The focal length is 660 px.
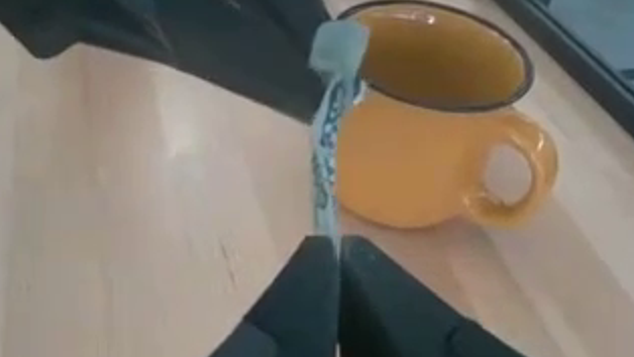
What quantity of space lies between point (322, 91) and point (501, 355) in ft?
0.23

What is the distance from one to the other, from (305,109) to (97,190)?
0.913 ft

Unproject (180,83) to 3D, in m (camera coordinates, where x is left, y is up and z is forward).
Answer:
(0.100, 0.069, 0.470)

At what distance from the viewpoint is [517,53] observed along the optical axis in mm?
365

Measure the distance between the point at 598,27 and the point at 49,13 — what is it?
2.95m

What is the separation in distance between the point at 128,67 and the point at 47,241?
177 millimetres

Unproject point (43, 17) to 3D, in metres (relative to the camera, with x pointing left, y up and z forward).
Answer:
(0.063, 0.037, 0.145)

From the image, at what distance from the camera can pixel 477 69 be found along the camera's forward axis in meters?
0.37

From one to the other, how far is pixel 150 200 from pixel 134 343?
0.10m

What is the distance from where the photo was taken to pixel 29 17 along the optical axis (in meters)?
0.14

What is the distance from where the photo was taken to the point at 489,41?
1.234 ft

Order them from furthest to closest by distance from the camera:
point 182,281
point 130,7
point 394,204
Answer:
1. point 394,204
2. point 182,281
3. point 130,7

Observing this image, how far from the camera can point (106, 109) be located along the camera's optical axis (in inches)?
17.17

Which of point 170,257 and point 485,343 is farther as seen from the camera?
point 170,257

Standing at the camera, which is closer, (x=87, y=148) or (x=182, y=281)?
(x=182, y=281)

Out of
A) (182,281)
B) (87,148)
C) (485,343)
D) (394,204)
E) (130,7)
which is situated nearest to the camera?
(485,343)

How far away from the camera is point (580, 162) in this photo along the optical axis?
1.519 ft

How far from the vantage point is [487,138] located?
0.34 m

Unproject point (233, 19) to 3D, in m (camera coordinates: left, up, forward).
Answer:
(0.016, 0.030, 0.123)

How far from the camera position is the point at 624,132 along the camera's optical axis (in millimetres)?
499

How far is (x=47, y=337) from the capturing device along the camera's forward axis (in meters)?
0.30
